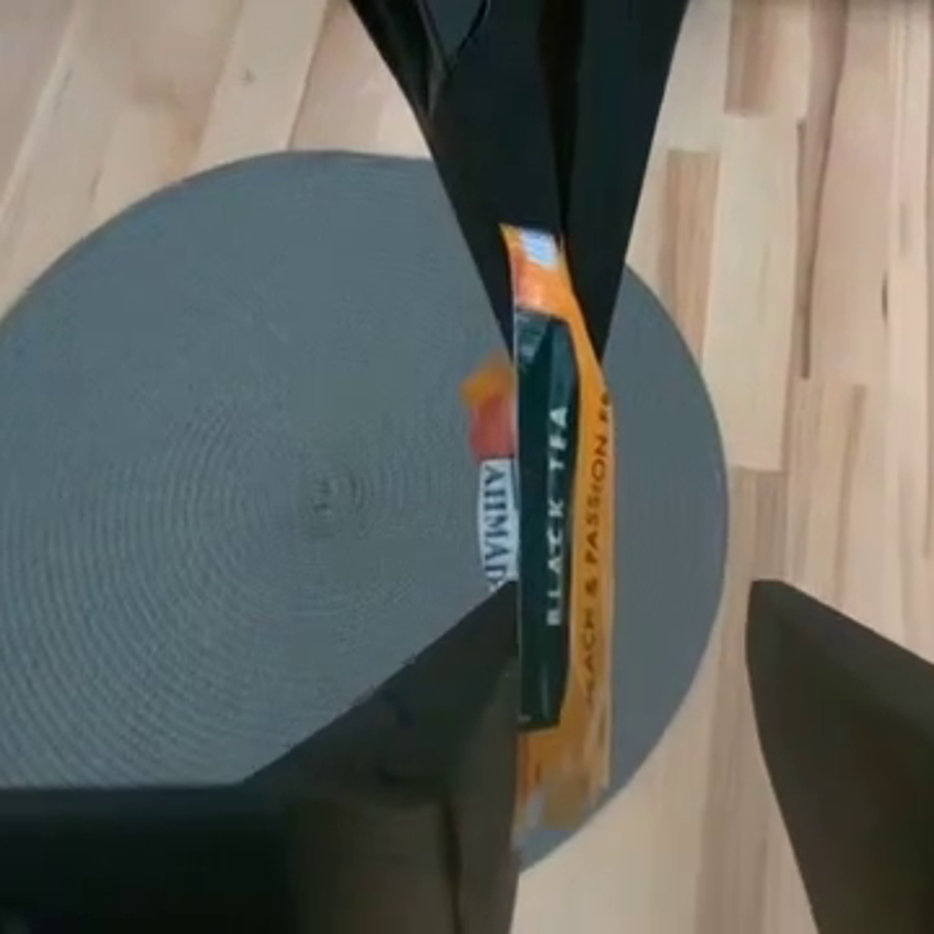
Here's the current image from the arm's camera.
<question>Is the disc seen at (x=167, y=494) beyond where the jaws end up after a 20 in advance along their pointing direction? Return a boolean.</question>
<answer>false</answer>
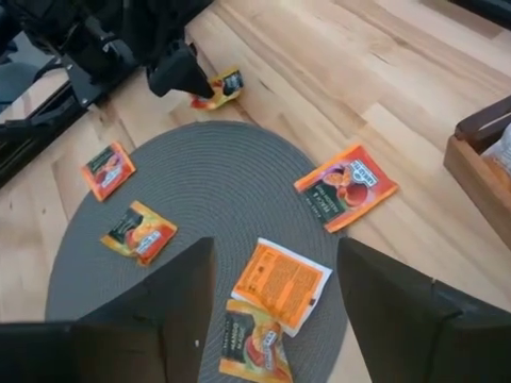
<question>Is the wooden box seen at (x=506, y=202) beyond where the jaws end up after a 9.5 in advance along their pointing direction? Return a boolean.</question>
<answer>false</answer>
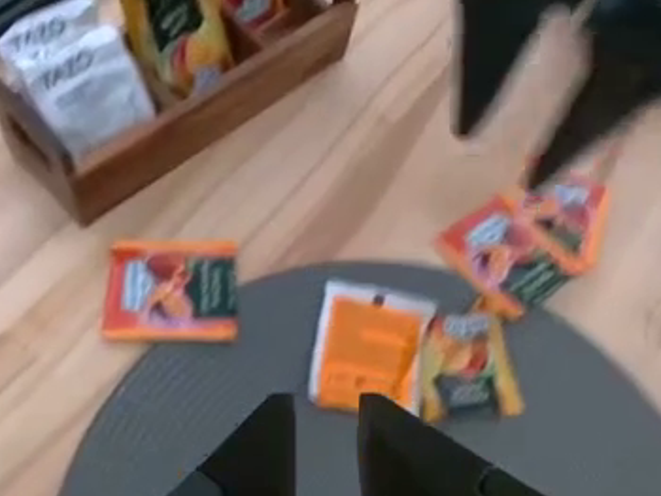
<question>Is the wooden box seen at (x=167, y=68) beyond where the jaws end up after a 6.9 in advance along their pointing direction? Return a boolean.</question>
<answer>true</answer>
